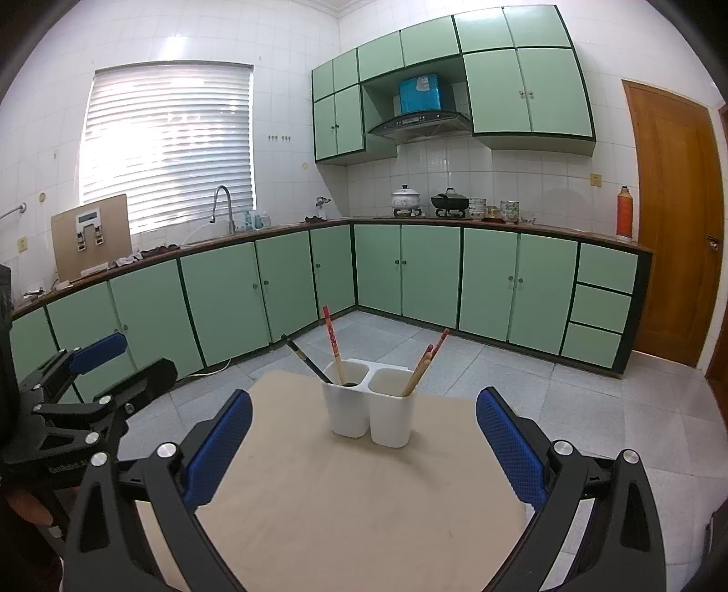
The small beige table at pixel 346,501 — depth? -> About 0.331 m
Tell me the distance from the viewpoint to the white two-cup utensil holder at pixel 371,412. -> About 0.414 m
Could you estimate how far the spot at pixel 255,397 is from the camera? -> About 0.569 m
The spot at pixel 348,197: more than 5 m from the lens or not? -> No
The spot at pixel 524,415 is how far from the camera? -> About 1.071 m
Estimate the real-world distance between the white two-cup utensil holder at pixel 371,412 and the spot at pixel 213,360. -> About 1.469 m
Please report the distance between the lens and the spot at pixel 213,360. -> About 1.531 m
